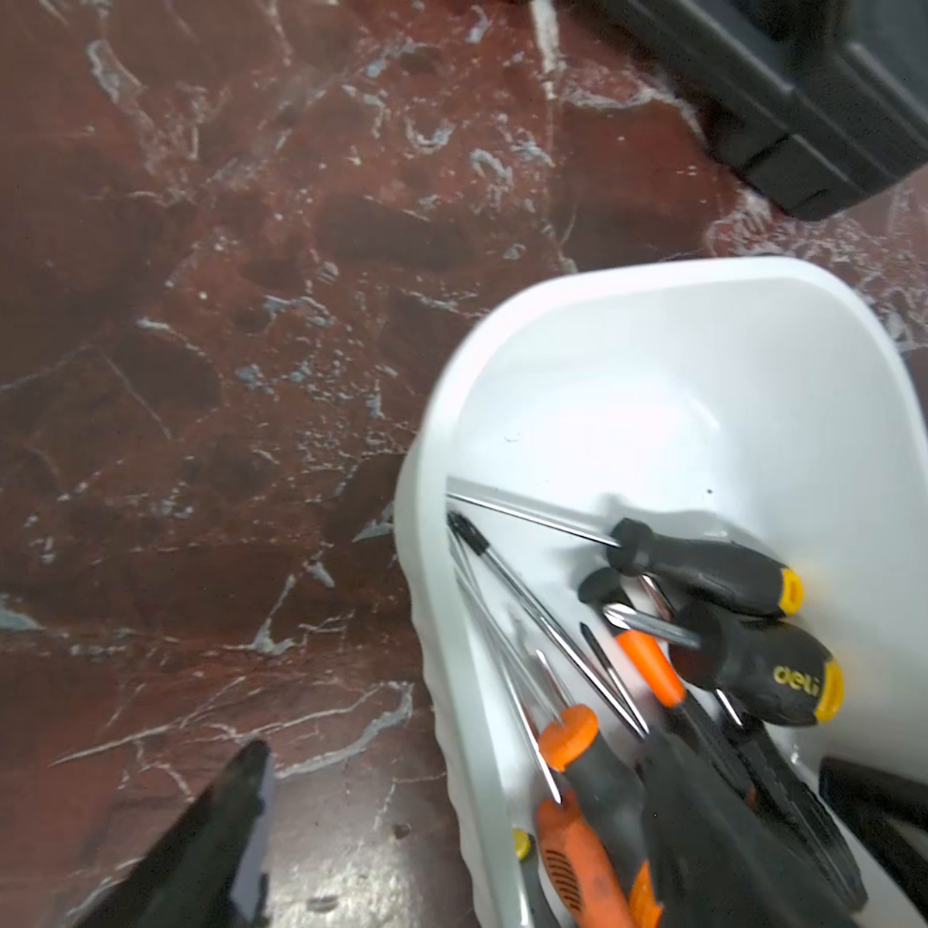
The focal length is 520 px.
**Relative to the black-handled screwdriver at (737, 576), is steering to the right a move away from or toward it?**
toward

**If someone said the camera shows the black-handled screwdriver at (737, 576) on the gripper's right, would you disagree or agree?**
agree

